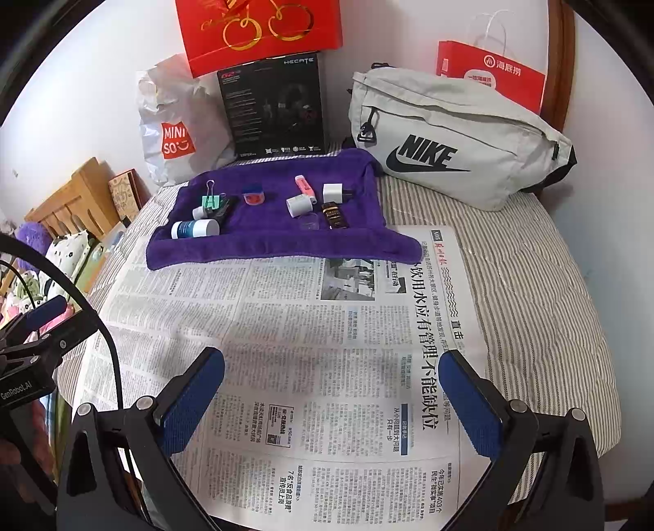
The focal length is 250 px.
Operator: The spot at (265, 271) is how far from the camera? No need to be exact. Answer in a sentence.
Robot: From where the picture was taken, the spot at (265, 271) is about 311 millimetres away.
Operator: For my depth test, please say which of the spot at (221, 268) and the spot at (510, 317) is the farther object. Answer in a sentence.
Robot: Seen from the camera, of the spot at (221, 268) and the spot at (510, 317) the further one is the spot at (221, 268).
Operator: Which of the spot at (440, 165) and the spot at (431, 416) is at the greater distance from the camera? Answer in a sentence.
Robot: Of the spot at (440, 165) and the spot at (431, 416), the one with the larger depth is the spot at (440, 165).
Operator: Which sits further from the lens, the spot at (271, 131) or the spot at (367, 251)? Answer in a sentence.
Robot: Of the spot at (367, 251) and the spot at (271, 131), the one sitting further away is the spot at (271, 131).
